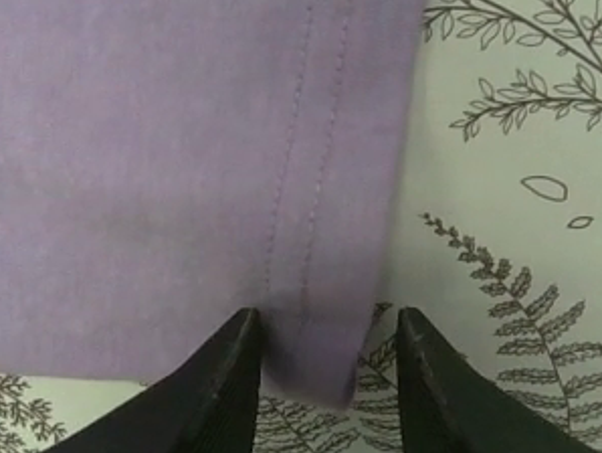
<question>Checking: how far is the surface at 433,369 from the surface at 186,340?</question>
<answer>About 0.063 m.</answer>
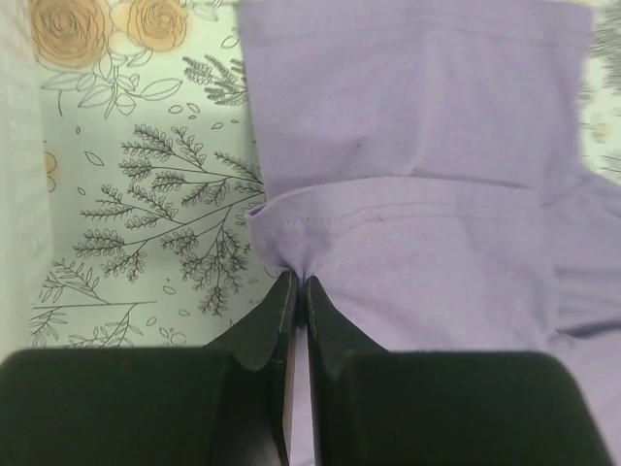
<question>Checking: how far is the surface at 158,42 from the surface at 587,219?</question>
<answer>About 0.263 m.</answer>
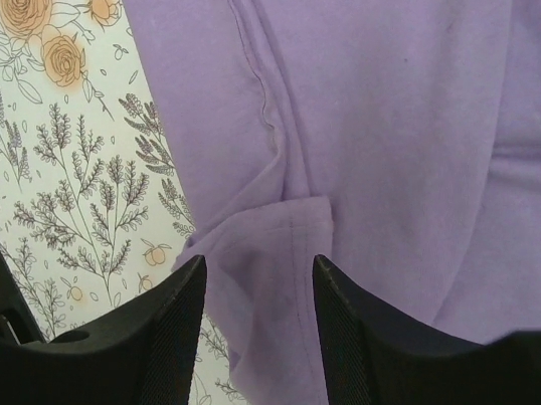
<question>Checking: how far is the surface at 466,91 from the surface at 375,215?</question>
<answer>About 0.060 m.</answer>
